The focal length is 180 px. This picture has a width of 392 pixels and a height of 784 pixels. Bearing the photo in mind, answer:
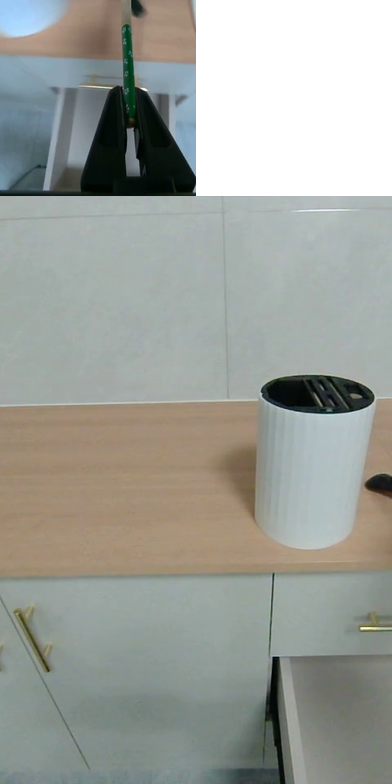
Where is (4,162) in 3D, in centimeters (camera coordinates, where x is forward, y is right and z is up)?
(102.8, -51.3, -35.8)

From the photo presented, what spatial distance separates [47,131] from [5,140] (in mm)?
253

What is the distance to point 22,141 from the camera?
103.1cm

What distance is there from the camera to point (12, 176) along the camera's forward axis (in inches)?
39.65

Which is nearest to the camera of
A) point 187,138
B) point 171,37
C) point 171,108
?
point 171,37

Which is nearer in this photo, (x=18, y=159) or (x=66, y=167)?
(x=66, y=167)

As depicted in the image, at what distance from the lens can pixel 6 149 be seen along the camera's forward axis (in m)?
1.039

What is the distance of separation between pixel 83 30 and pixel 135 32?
0.088 meters

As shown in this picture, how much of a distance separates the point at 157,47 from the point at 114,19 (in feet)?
0.297

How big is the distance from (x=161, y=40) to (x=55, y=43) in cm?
17.6

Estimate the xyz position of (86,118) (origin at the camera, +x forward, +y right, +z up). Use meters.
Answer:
(0.632, -0.037, -0.072)

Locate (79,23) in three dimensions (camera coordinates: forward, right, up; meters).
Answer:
(0.311, -0.032, 0.129)

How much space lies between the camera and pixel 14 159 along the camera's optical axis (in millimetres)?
1019

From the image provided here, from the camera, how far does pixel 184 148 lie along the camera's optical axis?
90.9cm

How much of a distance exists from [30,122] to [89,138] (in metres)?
0.557

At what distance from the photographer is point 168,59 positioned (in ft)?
0.884

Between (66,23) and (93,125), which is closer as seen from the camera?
(66,23)

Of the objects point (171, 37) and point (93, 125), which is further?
point (93, 125)

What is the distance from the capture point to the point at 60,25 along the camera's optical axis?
12.34 inches

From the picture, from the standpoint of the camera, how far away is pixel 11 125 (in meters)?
1.064

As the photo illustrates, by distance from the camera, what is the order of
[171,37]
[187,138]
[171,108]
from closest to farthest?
[171,37] < [171,108] < [187,138]

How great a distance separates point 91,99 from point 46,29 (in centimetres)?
36.2

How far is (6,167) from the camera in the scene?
3.353 ft
